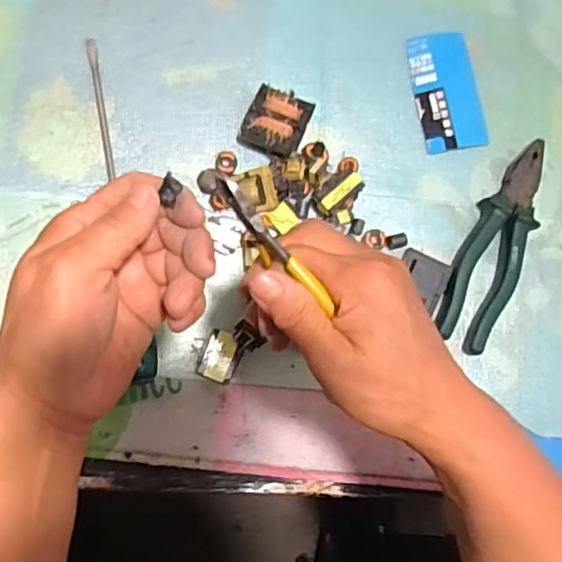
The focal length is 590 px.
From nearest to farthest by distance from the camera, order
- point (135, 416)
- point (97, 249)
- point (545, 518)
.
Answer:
point (97, 249) → point (545, 518) → point (135, 416)

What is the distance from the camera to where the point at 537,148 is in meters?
0.538

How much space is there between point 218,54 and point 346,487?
390 millimetres

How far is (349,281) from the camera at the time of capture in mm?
274

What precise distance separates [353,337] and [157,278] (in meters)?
0.102

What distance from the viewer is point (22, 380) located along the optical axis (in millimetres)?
234

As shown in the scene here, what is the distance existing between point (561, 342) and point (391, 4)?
340 millimetres

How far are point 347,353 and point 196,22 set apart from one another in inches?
14.75

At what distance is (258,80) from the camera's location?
1.701 ft

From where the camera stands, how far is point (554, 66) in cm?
56.3

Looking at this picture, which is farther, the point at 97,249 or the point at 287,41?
the point at 287,41

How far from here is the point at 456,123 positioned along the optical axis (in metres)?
0.534

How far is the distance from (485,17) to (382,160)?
0.554ft

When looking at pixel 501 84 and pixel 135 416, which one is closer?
pixel 135 416

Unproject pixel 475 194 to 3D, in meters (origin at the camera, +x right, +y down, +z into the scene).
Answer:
(0.173, -0.076, 0.537)

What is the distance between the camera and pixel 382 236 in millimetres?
509

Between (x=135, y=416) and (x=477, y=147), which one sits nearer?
(x=135, y=416)

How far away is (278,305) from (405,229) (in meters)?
0.273

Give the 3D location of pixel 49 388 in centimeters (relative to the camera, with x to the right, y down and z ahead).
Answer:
(-9.8, 4.5, 24.1)

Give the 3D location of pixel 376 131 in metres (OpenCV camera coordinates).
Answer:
(0.083, -0.132, 0.528)

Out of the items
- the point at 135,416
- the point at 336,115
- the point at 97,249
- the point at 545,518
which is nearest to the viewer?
the point at 97,249

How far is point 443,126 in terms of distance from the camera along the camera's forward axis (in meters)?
0.533

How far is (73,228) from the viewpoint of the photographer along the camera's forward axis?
26.1cm
